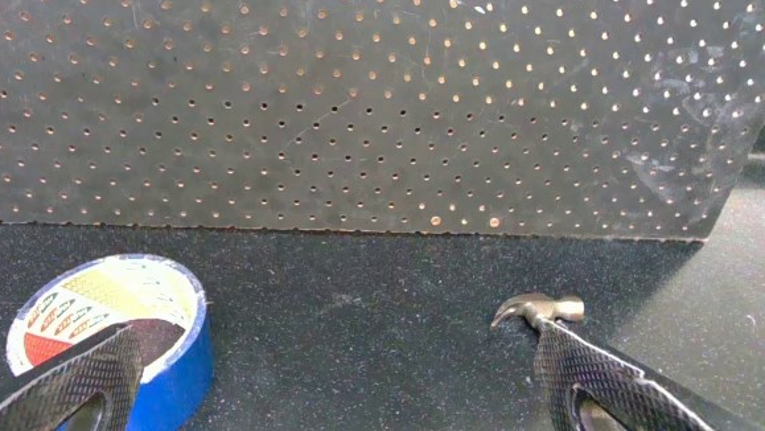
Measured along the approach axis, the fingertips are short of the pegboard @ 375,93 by 23 cm.
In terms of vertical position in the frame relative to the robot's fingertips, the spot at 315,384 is further down.
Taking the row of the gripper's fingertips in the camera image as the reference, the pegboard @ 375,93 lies above it.
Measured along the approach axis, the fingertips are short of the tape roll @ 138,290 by 10 cm.
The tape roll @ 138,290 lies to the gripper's left.
